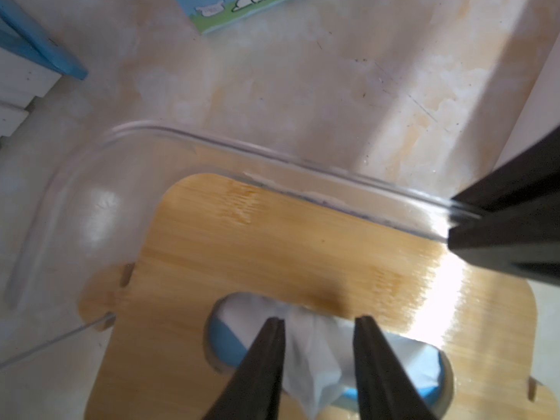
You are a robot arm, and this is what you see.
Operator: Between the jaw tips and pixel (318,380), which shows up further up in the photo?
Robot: the jaw tips
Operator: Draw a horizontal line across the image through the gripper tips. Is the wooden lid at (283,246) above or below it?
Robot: above
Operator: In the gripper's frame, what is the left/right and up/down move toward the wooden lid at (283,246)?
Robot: left: 0.5 in, up: 0.9 in
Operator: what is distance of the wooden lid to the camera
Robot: 4.0 in
